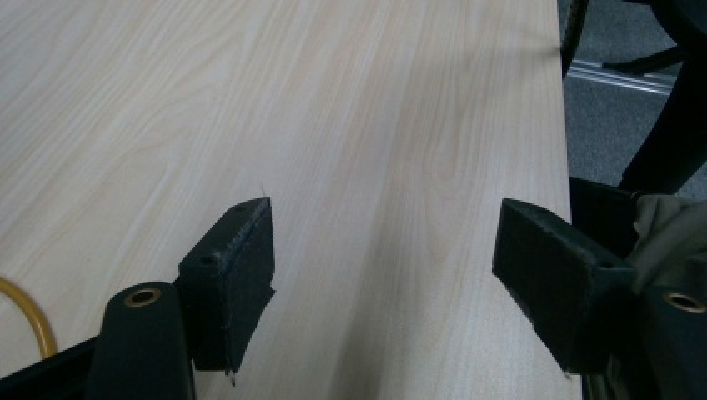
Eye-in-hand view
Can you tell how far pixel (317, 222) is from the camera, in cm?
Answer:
19.5 cm
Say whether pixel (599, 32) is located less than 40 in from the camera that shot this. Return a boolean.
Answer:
false
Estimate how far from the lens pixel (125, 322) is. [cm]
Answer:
6.0 cm
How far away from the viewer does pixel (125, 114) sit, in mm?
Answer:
230 mm
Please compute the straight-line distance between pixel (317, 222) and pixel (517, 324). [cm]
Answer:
11.0 cm
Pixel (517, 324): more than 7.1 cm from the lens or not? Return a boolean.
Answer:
true
